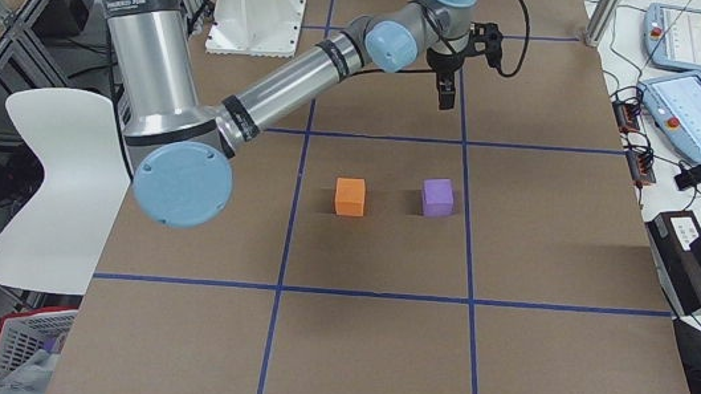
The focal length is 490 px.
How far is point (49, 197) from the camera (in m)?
1.58
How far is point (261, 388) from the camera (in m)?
0.91
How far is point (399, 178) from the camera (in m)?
1.17
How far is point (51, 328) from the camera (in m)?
1.68
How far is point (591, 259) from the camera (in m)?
1.06
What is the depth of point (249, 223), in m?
1.10
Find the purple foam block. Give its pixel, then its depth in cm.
(437, 193), 108.2 cm
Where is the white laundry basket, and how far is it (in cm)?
(17, 336), 161.5 cm
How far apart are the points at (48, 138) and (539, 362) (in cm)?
150.5
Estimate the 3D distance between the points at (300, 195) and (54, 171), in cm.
98.6
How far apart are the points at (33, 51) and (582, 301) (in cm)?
178.5
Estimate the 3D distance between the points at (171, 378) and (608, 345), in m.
0.84
